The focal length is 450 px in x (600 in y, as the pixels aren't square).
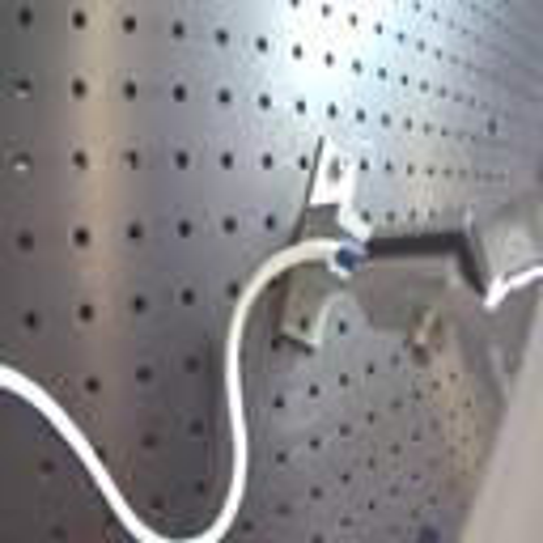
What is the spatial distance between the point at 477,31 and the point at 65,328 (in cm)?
38.7

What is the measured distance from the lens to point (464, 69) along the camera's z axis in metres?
0.349

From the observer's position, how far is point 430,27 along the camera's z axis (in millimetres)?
319

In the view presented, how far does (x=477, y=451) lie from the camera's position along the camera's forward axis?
0.370 metres

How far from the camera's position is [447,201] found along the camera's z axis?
331 millimetres

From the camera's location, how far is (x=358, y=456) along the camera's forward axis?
0.906 feet

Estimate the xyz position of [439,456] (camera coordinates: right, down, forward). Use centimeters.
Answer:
(13.2, 11.0, 33.2)

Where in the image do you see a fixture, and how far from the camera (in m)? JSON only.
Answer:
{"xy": [324, 214], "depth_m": 0.226}

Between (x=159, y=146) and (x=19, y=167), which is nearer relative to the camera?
(x=19, y=167)

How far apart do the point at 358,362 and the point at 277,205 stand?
93 millimetres

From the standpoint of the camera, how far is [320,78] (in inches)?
9.95

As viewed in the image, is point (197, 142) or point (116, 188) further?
point (197, 142)

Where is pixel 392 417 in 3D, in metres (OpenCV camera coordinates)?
(0.081, 0.074, 0.295)

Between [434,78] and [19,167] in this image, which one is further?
[434,78]

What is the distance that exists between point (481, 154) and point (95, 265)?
0.328 m

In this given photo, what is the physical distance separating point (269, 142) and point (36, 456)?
0.163 meters

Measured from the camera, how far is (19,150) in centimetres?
16.0

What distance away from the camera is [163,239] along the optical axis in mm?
199
